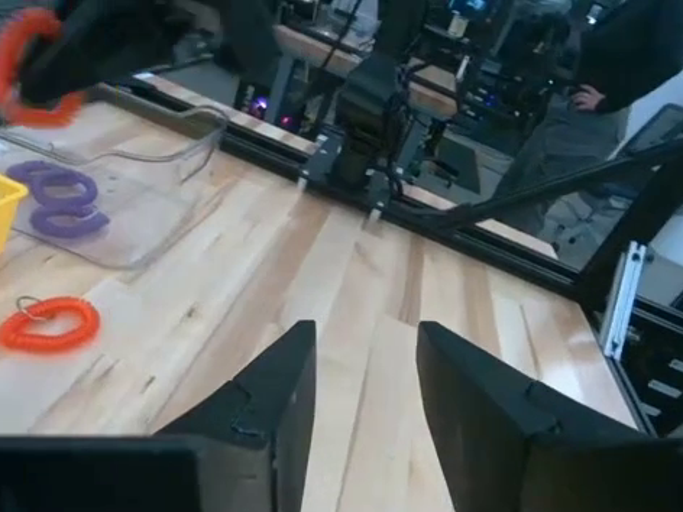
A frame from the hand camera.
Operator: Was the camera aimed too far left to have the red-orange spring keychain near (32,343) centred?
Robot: no
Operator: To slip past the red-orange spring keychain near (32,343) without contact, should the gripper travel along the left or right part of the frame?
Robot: right
